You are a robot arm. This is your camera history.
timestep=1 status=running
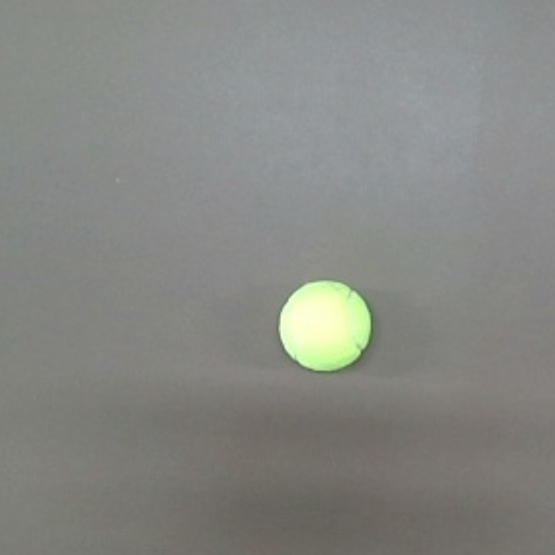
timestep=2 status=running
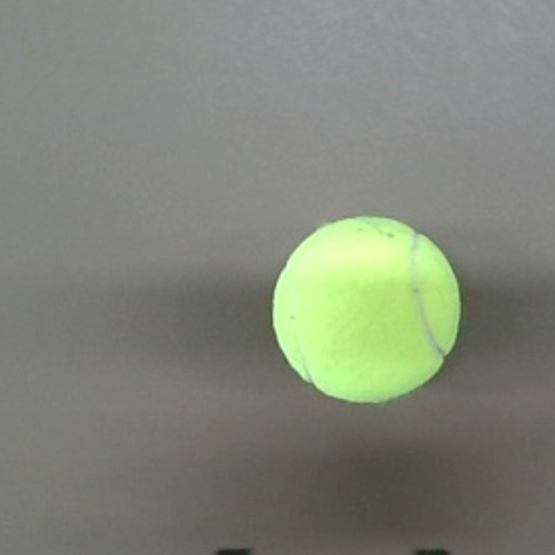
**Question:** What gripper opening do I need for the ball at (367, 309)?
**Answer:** 2.5 in

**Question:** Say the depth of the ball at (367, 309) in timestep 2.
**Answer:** 9.9 in

